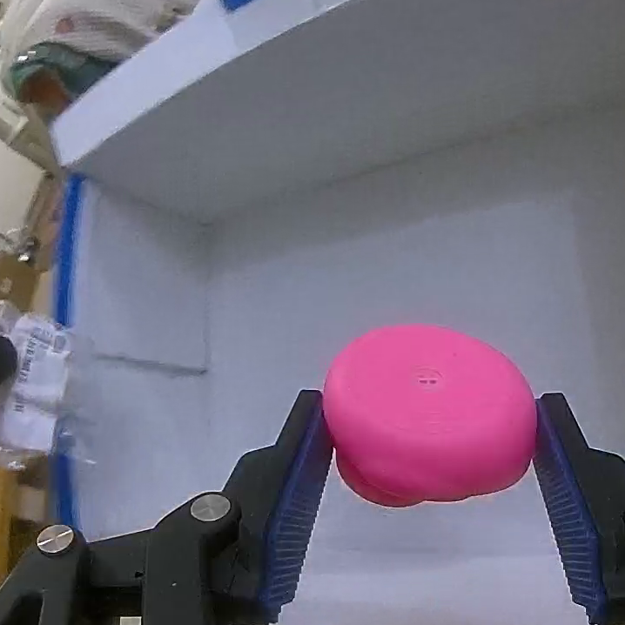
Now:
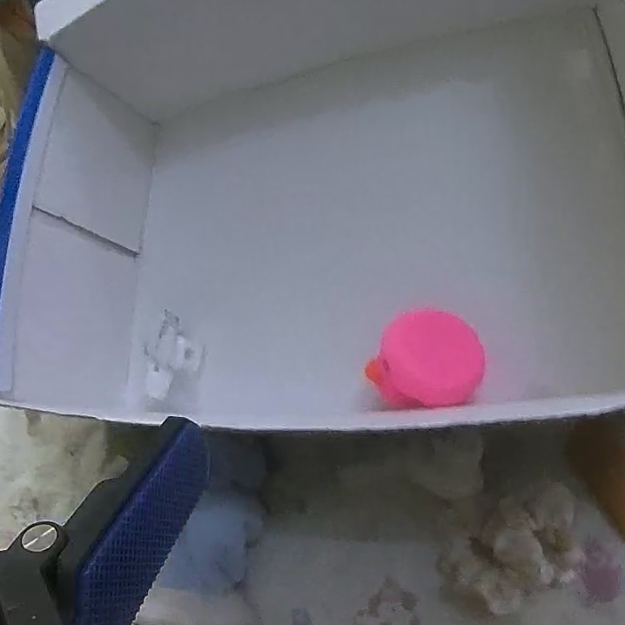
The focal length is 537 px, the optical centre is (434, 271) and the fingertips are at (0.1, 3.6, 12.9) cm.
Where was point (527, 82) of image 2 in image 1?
[613, 188]
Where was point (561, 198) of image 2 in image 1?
out of view
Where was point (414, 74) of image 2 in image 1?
[488, 174]
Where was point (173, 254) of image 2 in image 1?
[244, 372]
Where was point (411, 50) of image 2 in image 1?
[482, 143]
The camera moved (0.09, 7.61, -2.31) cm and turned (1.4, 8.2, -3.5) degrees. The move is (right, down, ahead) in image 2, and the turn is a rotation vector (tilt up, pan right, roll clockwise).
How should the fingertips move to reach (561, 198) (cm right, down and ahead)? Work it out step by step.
In image 1: out of view, so can't triangulate
Depth ≈ 26.0 cm
Right of the camera ≈ 6.3 cm
Down from the camera ≈ -3.6 cm
Offset = (right, down, depth) − fingertips = (6.3, -3.6, 26.0) − (0.1, 3.6, 12.9) = (6.2, -7.2, 13.1) cm
If I closed now, would that point be between the fingertips? no
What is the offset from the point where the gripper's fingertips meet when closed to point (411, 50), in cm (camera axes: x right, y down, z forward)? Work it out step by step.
In image 1: (482, 143)
Lens distortion: too large to triangulate
Depth ≈ 31.1 cm
Right of the camera ≈ -1.4 cm
Down from the camera ≈ -13.6 cm
Offset = (right, down, depth) − fingertips = (-1.4, -13.6, 31.1) − (0.1, 3.6, 12.9) = (-1.5, -17.2, 18.2) cm
If I closed now, would that point be between the fingertips? no
